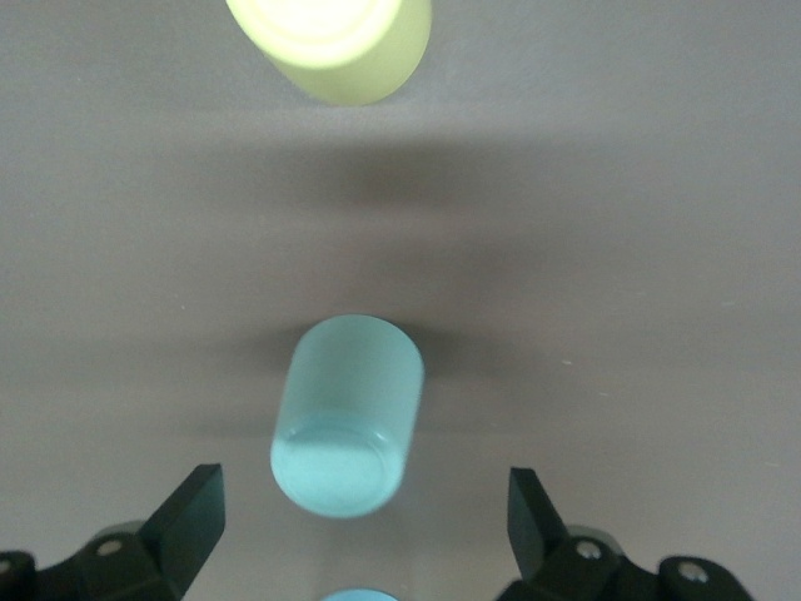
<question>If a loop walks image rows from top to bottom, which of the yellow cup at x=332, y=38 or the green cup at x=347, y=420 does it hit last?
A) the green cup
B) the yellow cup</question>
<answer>A) the green cup</answer>
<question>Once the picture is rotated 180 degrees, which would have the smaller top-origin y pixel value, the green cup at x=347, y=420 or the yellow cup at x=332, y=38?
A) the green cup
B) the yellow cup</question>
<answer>A) the green cup</answer>
